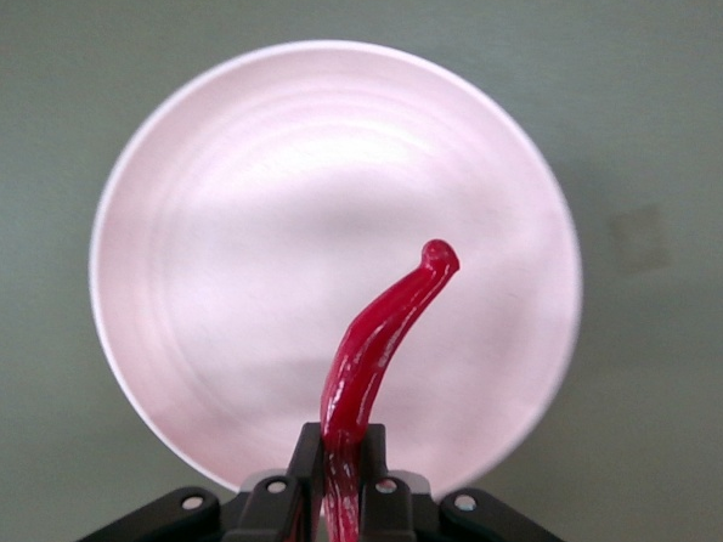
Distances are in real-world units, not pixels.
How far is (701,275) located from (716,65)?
0.288 feet

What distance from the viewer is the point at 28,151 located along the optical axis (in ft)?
0.69

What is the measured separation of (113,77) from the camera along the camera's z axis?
203 millimetres

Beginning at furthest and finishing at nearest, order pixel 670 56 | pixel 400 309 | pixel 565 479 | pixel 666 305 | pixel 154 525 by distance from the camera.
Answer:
pixel 565 479 → pixel 666 305 → pixel 670 56 → pixel 400 309 → pixel 154 525

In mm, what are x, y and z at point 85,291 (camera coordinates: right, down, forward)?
(-130, 9, 224)

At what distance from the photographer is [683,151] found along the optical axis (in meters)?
0.20

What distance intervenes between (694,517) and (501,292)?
0.16 meters

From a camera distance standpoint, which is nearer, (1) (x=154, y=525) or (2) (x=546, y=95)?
(1) (x=154, y=525)

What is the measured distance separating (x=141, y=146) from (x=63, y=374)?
0.13 metres

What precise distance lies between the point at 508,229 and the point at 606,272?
0.175 ft

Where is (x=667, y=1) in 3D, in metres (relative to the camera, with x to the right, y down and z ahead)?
(0.122, -0.107, 0.184)

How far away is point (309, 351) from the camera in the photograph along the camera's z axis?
21.7 cm

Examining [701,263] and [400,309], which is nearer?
[400,309]

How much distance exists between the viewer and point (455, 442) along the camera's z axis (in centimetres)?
21.0

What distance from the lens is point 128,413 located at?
23.6cm

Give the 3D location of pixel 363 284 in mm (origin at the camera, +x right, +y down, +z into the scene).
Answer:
(1, 6, 209)

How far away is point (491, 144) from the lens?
18.3 centimetres

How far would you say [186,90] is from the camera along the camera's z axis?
0.18 metres

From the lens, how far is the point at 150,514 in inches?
4.17

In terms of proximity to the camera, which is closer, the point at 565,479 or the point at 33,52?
the point at 33,52

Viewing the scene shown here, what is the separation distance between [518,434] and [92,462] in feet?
0.69

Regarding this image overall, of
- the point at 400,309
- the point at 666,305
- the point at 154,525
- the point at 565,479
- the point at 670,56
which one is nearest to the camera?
the point at 154,525

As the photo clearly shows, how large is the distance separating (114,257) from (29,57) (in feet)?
0.31
